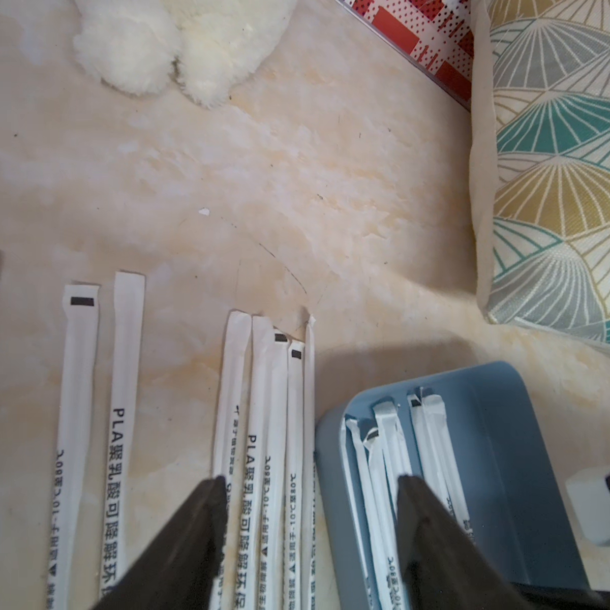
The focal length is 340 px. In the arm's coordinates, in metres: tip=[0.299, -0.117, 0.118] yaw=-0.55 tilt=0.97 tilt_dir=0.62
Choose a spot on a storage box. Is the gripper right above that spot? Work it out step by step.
Storage box: at (502, 449)
Spot straight below the gripper: (209, 477)
Error right in the image ≈ 0.237 m
Error up in the image ≈ 0.014 m
Image right, in the arm's axes = (cos(yaw), sin(yaw)) = (cos(-0.55), sin(-0.55)) = (0.853, -0.523)
Image up, in the arm's axes = (-sin(yaw), cos(yaw)) = (0.523, 0.853)
Move = error right * image right + error up * image up = 0.237 * (0.853, -0.523) + 0.014 * (0.523, 0.853) = (0.209, -0.112) m
Goal = tip + move = (0.299, -0.117) + (0.209, -0.112) = (0.508, -0.229) m
Distance to move = sqrt(0.209^2 + (-0.112)^2) = 0.237 m
Lined up (within 0.02 m)? 0.237 >= 0.02, so no
